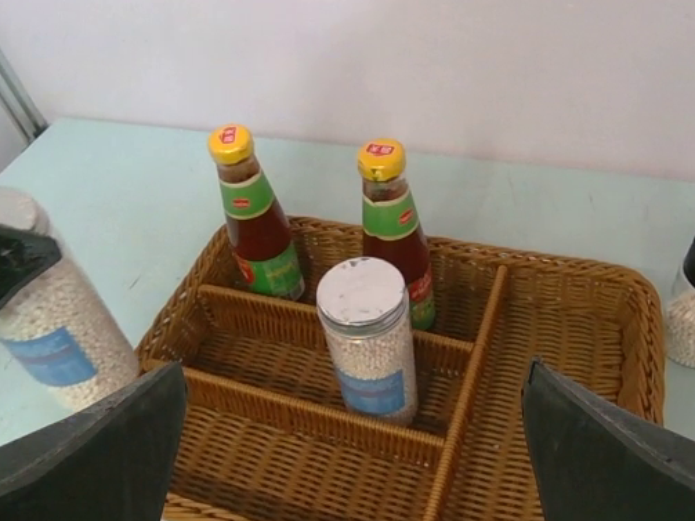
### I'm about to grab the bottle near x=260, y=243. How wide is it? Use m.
0.044 m.

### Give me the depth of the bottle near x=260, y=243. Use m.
0.491 m.

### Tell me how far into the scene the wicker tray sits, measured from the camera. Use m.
0.442 m.

